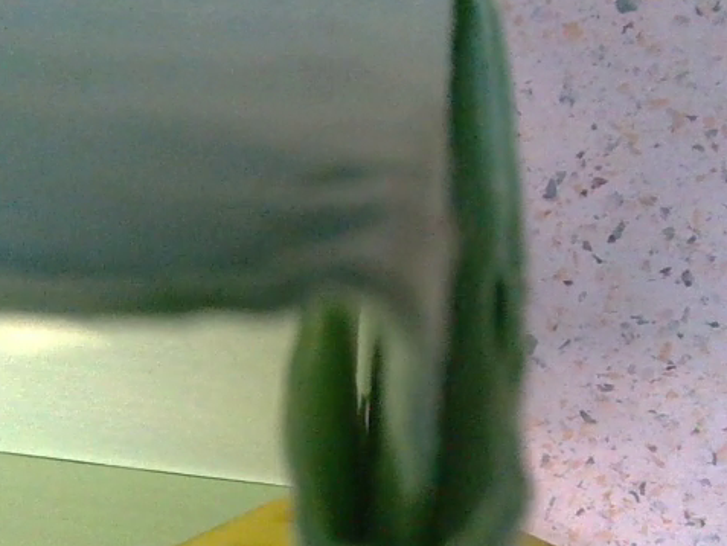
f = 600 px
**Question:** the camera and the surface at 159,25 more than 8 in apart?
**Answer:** No

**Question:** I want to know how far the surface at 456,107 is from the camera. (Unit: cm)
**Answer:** About 11.4 cm.

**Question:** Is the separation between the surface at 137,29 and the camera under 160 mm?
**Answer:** Yes

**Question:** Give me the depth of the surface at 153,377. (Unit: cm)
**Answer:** The camera is 12.0 cm from the surface at 153,377.

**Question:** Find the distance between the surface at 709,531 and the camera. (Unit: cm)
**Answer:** 13.1 cm or so.

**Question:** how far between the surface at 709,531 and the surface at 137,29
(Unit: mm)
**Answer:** My estimate is 158 mm.

